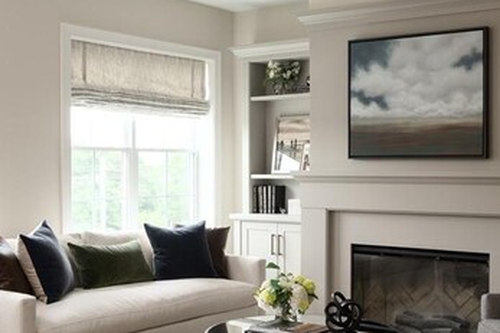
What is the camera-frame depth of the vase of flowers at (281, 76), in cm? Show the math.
Opposite edges: (265, 76), (301, 76)
Actual size parallel to the image plane ≈ 30.2 cm
Apparent size = 301 − 265 = 36 px
Focal length ≈ 810 px
Depth = focal length × actual size / apparent size = 810 × 30.2 / 36 = 679.5 cm
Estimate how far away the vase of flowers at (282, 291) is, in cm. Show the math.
Opposite edges: (261, 283), (311, 305)
Actual size parallel to the image plane ≈ 27.3 cm
Apparent size = √((311 − 261)² + (305 − 283)²) = 55 px
Depth = focal length × actual size / apparent size = 810 × 27.3 / 55 = 402.1 cm
